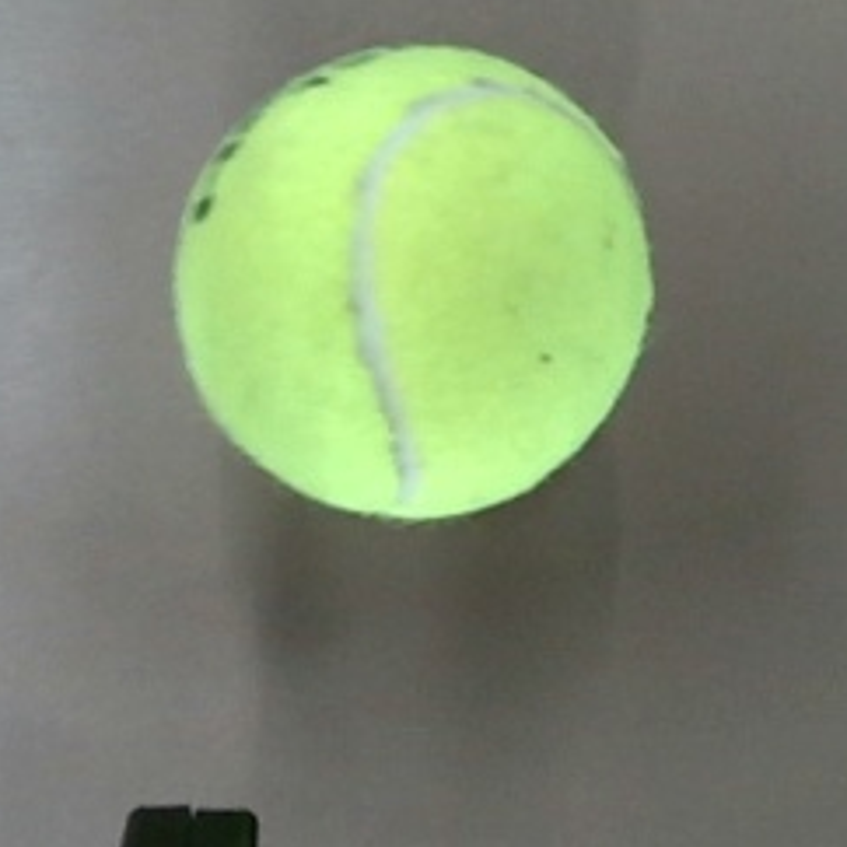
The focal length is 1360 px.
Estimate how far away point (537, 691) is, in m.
0.23
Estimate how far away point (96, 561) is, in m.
0.22
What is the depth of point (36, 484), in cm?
21.7
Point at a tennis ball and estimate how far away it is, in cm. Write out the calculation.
Pixel: (414, 260)
Opposite edges: (176, 283), (649, 283)
Size in pixels = 649 - 176 = 473 px
Physical size ≈ 6.4 cm
Depth = focal length * physical size / size in pixels = 1360 * 6.4 / 473 = 18.4 cm
